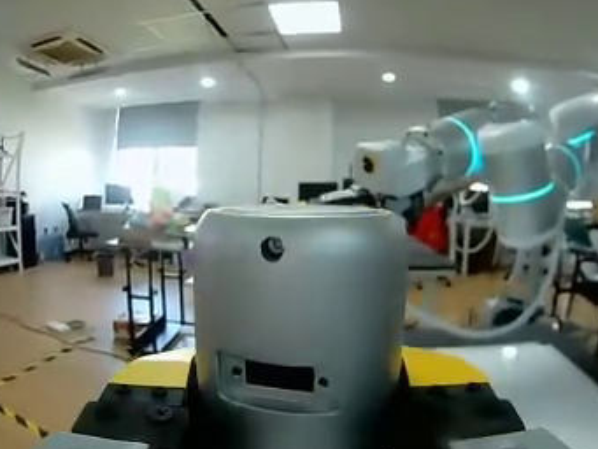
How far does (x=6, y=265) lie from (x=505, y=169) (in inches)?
205.43

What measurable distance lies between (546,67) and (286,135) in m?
3.50

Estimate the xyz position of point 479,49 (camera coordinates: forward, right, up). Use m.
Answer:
(3.302, 1.932, 1.825)

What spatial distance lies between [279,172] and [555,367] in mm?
4500

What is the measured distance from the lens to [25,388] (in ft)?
4.69

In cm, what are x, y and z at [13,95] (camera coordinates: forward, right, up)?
(361.3, -380.2, 159.5)

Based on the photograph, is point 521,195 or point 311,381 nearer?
point 311,381

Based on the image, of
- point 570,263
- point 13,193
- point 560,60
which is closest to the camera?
point 570,263

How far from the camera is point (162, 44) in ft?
11.29

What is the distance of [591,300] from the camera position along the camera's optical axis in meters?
1.89

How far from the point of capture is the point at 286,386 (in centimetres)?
7.4

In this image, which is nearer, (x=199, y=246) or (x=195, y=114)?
(x=199, y=246)

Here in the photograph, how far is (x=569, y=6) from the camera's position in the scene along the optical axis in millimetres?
2083

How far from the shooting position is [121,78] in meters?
4.10

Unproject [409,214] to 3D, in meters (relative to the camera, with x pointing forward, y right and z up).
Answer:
(0.453, 0.138, 0.011)

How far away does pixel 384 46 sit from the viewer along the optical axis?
11.596ft

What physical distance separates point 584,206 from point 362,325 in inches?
211.68

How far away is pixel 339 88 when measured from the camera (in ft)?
15.22

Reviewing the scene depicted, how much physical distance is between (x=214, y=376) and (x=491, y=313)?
257.0cm

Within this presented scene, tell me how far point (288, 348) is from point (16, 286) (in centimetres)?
428.3

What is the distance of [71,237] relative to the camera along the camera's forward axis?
15.599ft

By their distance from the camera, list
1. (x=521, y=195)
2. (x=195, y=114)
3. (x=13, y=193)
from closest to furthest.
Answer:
(x=521, y=195) < (x=13, y=193) < (x=195, y=114)
